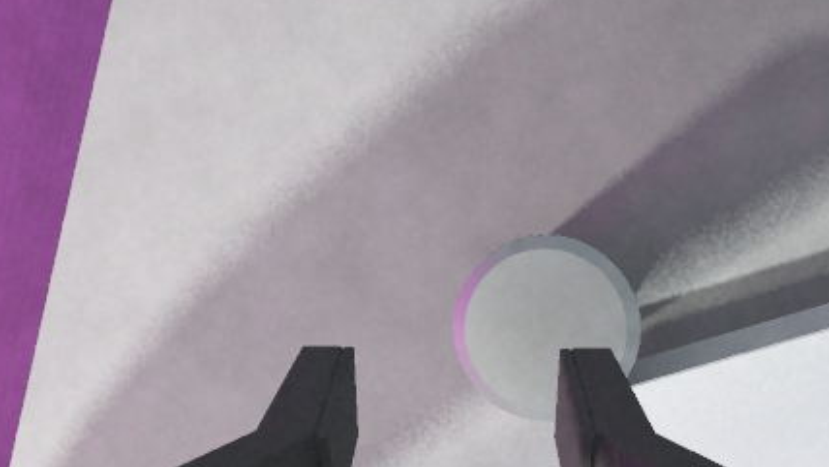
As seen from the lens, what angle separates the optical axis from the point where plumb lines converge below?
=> 13°
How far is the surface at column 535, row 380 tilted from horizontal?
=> 0°
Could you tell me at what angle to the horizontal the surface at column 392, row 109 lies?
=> 0°
